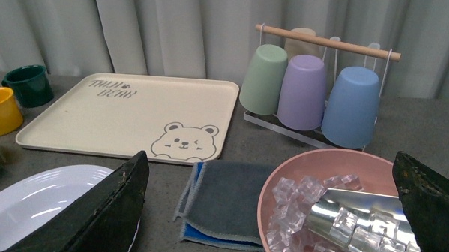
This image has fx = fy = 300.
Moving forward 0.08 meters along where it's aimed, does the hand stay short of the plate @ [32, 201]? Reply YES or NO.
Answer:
YES
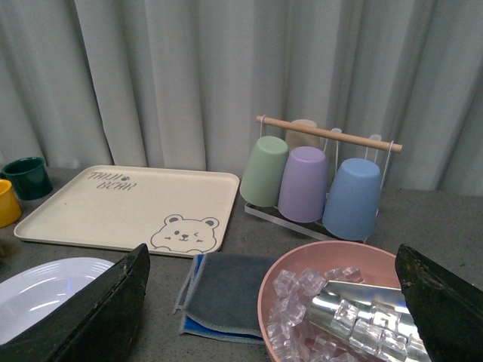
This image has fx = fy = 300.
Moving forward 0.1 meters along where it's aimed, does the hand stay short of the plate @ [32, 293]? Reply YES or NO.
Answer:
YES
